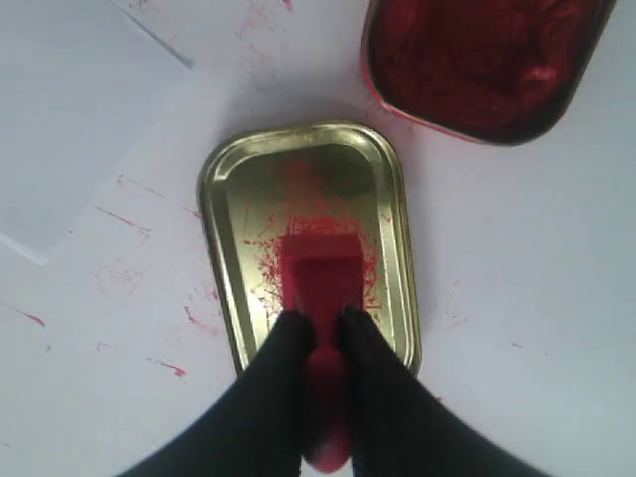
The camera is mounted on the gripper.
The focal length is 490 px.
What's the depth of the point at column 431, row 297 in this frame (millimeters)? Somewhere near 228 mm.
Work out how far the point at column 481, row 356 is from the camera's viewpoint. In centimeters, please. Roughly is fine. It's roughly 24 cm from the lens.
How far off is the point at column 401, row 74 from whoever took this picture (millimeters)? I'd say 188 mm.
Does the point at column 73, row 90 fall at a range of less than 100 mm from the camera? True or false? False.
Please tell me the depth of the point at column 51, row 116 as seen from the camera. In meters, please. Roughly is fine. The point at column 51, row 116 sits about 0.20 m away.
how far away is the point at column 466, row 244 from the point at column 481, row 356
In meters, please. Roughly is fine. I'd say 0.06 m.
